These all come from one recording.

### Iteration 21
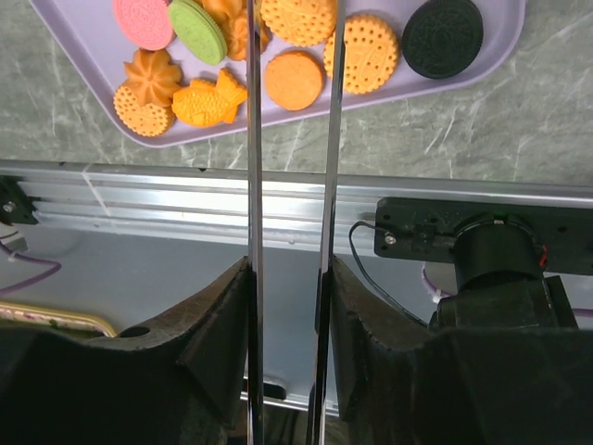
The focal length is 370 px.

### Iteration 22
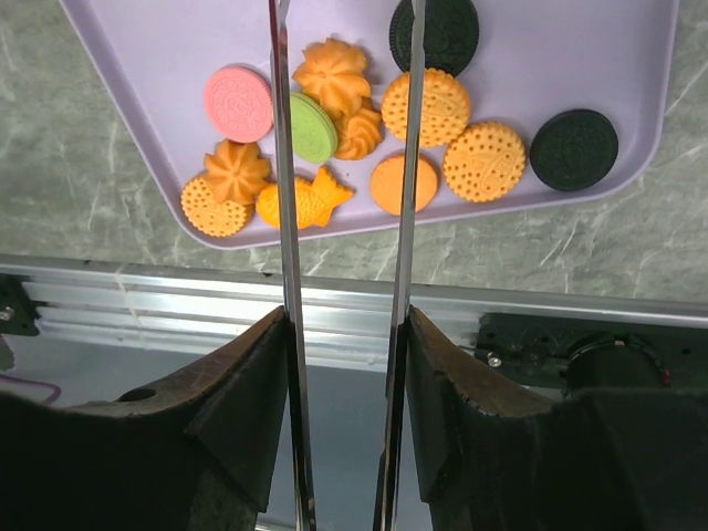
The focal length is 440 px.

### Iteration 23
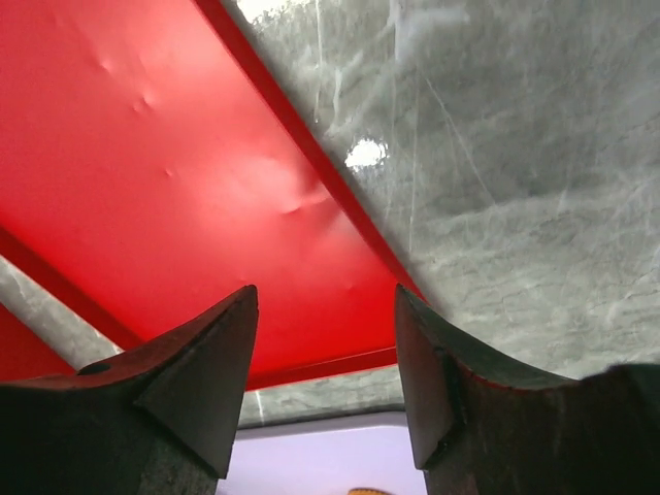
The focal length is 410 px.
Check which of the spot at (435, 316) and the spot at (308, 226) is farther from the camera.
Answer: the spot at (308, 226)
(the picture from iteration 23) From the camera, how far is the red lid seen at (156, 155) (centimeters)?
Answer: approximately 17.0 centimetres
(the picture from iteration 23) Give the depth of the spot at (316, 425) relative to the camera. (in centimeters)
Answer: approximately 28.9 centimetres
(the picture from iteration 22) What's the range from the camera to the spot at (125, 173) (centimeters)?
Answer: approximately 31.1 centimetres
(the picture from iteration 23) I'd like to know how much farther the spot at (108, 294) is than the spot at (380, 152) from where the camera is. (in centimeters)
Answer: approximately 9.5 centimetres
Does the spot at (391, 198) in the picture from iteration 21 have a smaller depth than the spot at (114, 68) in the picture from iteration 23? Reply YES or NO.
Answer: NO
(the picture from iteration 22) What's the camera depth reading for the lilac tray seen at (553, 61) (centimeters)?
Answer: approximately 22.9 centimetres
